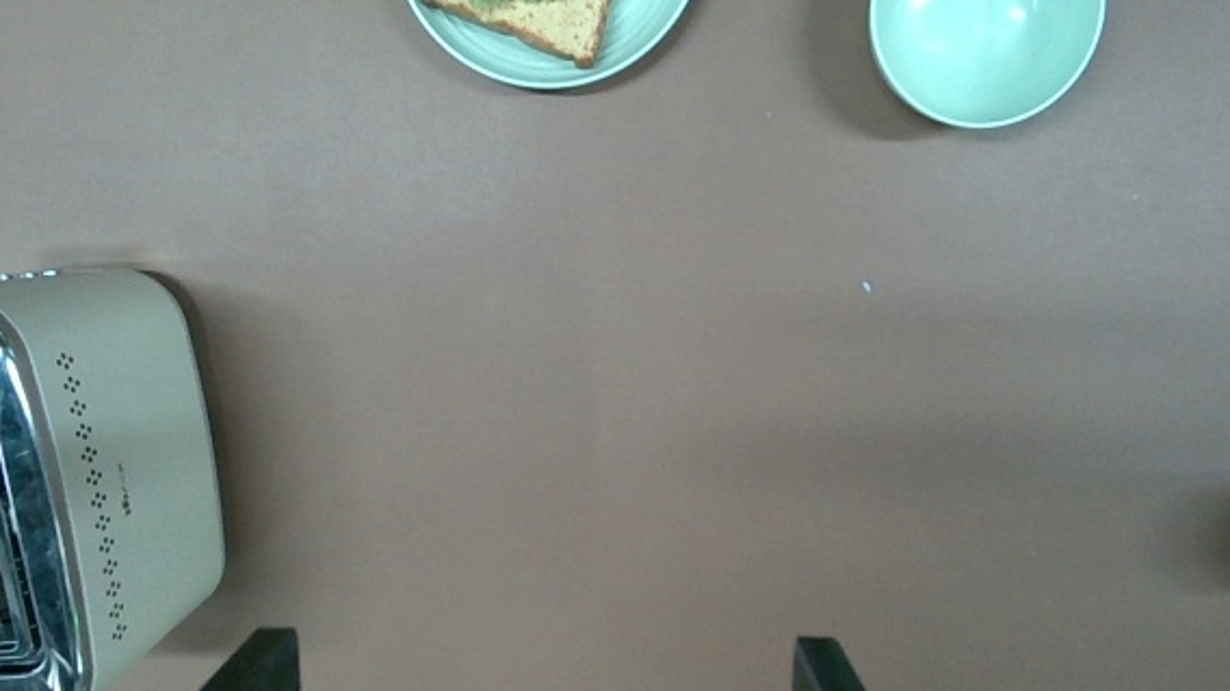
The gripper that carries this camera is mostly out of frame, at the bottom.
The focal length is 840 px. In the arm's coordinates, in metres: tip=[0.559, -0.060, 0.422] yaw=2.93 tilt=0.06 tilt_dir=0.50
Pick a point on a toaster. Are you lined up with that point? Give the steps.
Toaster: pixel (55, 484)
Where the gripper would land: (615, 374)
Gap right in the image ≈ -0.291 m
Gap up in the image ≈ -0.032 m
Image right, in the arm's axes = (cos(yaw), sin(yaw)) = (cos(2.93), sin(2.93)) = (-0.978, 0.210)
Image up, in the arm's axes = (-sin(yaw), cos(yaw)) = (-0.210, -0.978)
Move = gap right × image right + gap up × image up = -0.291 × (-0.978, 0.210) + (-0.032) × (-0.210, -0.978) = (0.291, -0.030) m
Goal = tip + move = (0.559, -0.060) + (0.291, -0.030) = (0.850, -0.090) m
Length of the move = √(0.291² + (-0.030)²) = 0.293 m
Lined up (within 0.02 m)? 0.293 ≥ 0.02, so no
